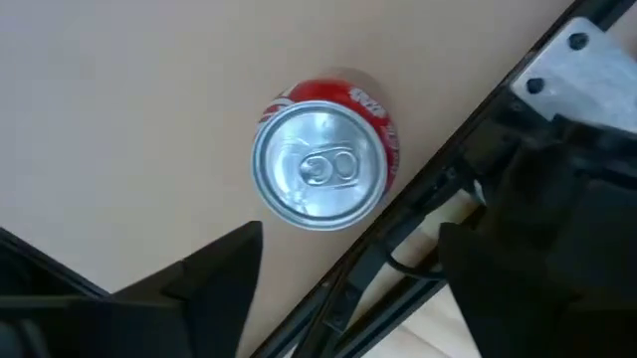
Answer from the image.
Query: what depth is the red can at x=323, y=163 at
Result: 0.130 meters
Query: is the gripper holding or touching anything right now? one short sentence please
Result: it doesn't look like it's holding anything, the jaws are open and empty.
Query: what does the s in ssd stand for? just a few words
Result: solid, as in solid-state drive
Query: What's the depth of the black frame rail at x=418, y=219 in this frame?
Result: 0.218 meters
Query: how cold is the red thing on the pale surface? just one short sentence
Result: i can't tell how cold it is from a photo.
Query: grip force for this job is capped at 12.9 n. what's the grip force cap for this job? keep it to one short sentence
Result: the grip force is capped at 12.9 n.
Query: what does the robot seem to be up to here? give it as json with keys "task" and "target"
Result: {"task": "probably reaching to pick something up", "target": "red and silver drink can"}
